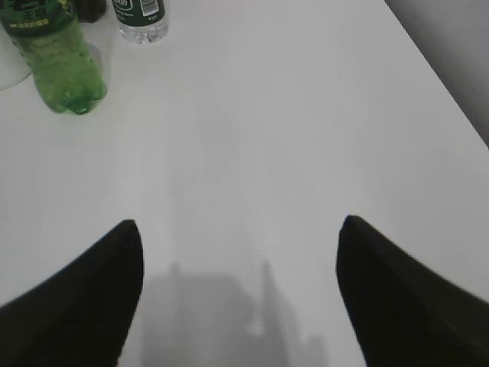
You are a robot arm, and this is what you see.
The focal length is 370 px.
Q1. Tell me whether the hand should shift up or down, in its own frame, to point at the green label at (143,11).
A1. It's up in the gripper's frame.

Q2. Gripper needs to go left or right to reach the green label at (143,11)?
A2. Should be left.

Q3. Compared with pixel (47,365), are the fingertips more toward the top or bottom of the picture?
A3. The fingertips are nearer the top of the picture than pixel (47,365).

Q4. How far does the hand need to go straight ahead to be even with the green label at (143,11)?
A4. Close to 331 millimetres.

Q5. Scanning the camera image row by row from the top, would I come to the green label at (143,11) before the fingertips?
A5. Yes.

